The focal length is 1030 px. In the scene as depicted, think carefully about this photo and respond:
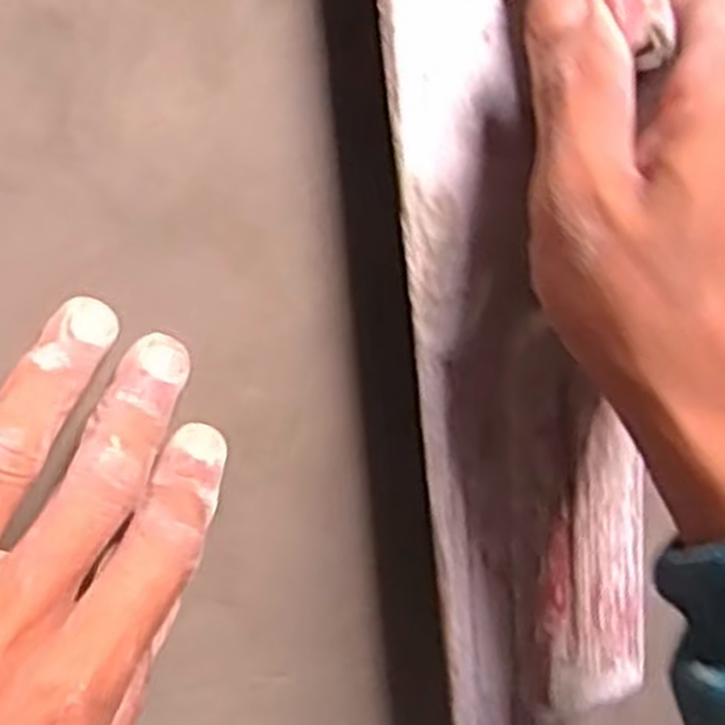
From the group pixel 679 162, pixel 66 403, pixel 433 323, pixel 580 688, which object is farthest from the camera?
pixel 580 688

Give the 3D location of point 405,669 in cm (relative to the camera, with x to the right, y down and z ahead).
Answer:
(1.6, 10.9, 37.8)

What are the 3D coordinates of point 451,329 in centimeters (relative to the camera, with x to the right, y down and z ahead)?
(2.7, -1.0, 31.5)

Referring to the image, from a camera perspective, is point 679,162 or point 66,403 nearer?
point 679,162

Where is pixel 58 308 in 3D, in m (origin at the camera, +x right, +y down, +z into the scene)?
(-0.085, -0.015, 0.291)

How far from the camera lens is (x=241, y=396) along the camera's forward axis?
1.066ft

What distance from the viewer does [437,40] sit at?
29.7cm

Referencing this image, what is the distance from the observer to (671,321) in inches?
9.76

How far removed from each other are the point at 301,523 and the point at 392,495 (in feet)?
0.12

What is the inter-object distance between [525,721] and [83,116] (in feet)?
0.79

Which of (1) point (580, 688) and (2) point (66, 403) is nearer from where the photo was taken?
(2) point (66, 403)

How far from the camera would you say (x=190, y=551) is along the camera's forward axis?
0.923 ft

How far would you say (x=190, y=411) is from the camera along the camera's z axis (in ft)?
1.04

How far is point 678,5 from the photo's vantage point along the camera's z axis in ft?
0.92

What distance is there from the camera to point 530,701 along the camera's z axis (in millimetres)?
357

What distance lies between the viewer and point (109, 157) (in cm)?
29.0

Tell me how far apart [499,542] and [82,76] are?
19.3 cm

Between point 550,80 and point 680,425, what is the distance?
3.73 inches

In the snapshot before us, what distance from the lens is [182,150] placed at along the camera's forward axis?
0.30m

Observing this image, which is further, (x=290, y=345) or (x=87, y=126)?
(x=290, y=345)

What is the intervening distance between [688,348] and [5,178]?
18.4cm

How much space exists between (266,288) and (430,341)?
0.176 feet

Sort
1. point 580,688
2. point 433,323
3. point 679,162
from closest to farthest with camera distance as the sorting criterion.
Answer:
point 679,162
point 433,323
point 580,688
